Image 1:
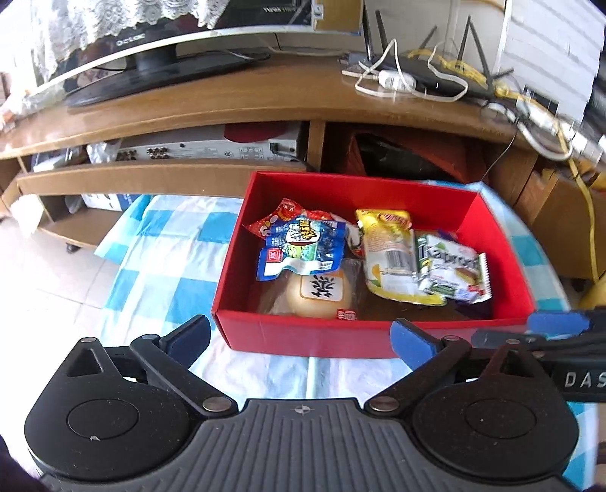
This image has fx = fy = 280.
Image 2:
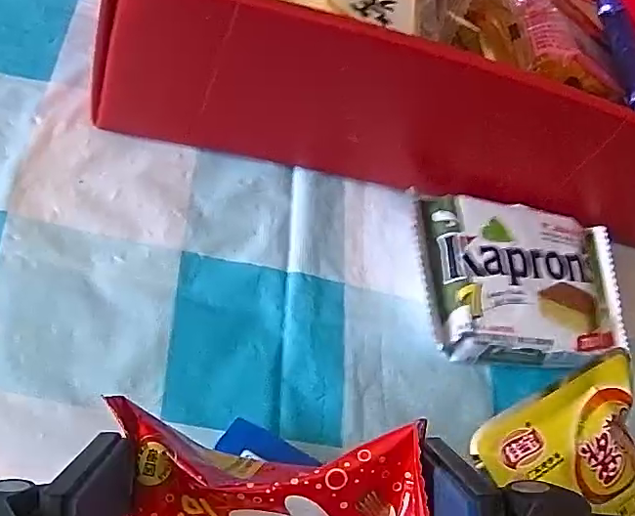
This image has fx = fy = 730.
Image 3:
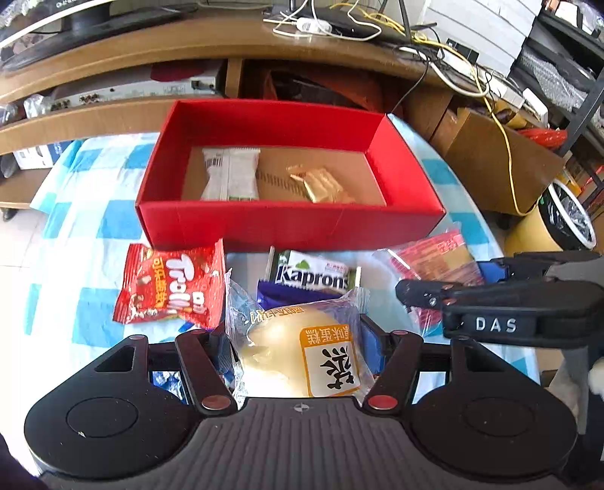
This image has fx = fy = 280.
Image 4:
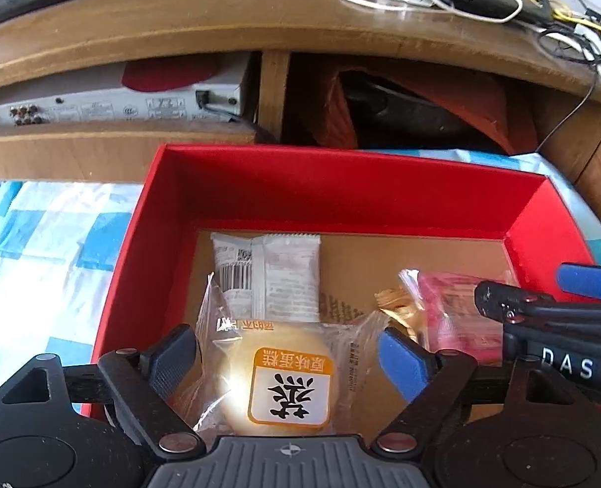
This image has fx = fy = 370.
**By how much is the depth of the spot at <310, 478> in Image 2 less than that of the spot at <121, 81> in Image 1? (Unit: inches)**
12.3 inches

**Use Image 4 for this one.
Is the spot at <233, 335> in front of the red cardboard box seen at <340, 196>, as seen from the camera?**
Yes

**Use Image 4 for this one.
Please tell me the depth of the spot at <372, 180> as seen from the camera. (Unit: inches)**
~9.5 inches

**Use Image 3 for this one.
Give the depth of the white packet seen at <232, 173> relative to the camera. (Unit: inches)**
~11.3 inches

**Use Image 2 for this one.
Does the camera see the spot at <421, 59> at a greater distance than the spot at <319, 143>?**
No

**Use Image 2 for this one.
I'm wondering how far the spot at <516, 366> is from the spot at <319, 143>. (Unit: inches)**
~4.1 inches

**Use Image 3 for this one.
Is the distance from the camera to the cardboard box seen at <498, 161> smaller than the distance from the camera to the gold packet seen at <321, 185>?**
No

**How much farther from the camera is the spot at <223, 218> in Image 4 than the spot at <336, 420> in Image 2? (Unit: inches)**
1.7 inches

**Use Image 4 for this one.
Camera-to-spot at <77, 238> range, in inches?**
~9.8 inches

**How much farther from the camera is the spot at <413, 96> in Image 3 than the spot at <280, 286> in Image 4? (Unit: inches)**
13.1 inches

